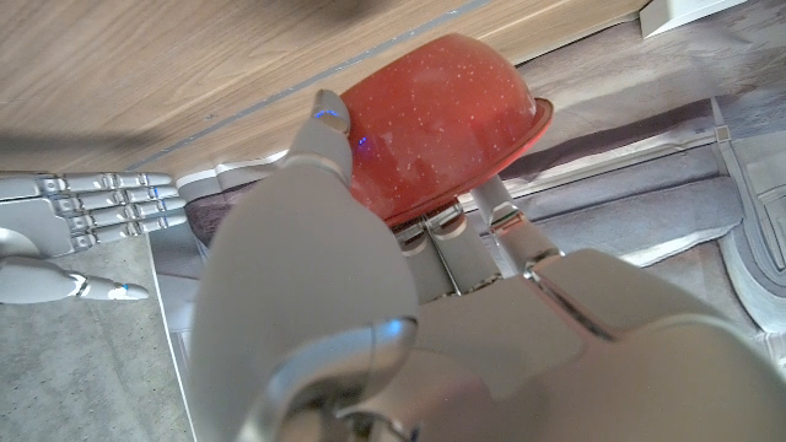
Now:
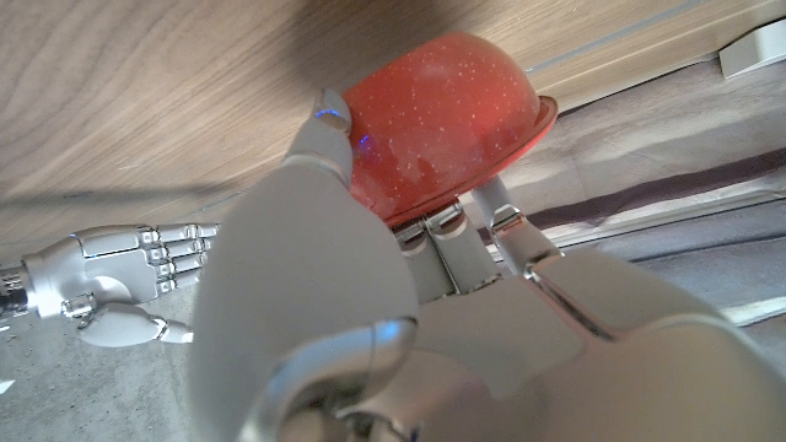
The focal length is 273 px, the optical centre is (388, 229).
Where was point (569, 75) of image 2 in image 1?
[498, 25]
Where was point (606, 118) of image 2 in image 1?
[541, 76]
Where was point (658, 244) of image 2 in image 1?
[583, 196]
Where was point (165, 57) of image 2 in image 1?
out of view
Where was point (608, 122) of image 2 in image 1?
[543, 80]
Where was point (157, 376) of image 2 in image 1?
[96, 357]
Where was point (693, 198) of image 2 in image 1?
[612, 152]
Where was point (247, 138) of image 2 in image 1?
[145, 73]
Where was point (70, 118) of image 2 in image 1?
out of view
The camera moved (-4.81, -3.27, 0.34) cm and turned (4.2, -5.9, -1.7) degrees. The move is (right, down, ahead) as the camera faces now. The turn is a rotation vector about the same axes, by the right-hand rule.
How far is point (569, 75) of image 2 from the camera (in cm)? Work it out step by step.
In image 1: (498, 25)
Lens distortion: small, but non-square pixels can throw off triangulation
Estimated depth ≈ 36.9 cm
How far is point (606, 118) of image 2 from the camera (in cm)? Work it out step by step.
In image 1: (541, 76)
Lens distortion: small, but non-square pixels can throw off triangulation
Estimated depth ≈ 50.0 cm
